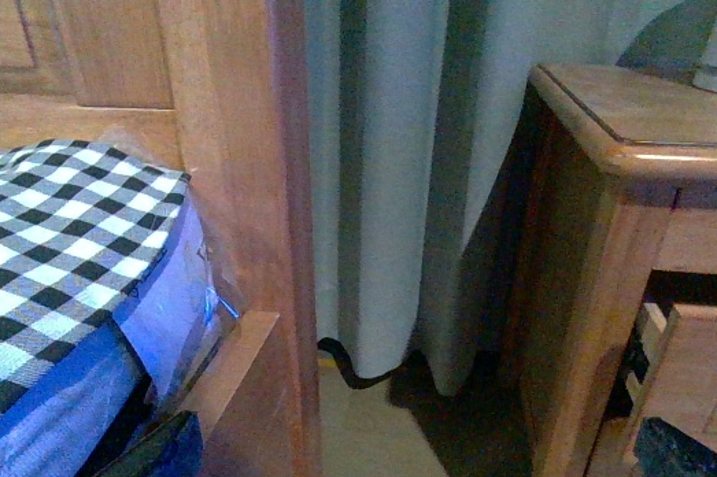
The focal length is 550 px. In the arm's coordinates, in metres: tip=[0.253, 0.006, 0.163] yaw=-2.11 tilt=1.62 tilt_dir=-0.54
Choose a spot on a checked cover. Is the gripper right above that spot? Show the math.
Checked cover: at (26, 273)
Going straight down, the gripper lands: below the image
Error right in the image ≈ -0.138 m
Error up in the image ≈ 0.111 m
Image right, in the arm's axes = (cos(yaw), sin(yaw)) = (cos(-2.11), sin(-2.11)) = (-0.513, -0.858)
Image up, in the arm's axes = (-sin(yaw), cos(yaw)) = (0.858, -0.513)
Move = error right × image right + error up × image up = -0.138 × (-0.513, -0.858) + 0.111 × (0.858, -0.513) = (0.166, 0.061) m
New position = tip + move = (0.253, 0.006) + (0.166, 0.061) = (0.419, 0.067) m
Distance to move = √(0.166² + 0.061²) = 0.177 m
Lined up (within 0.02 m)? 0.177 ≥ 0.02, so no
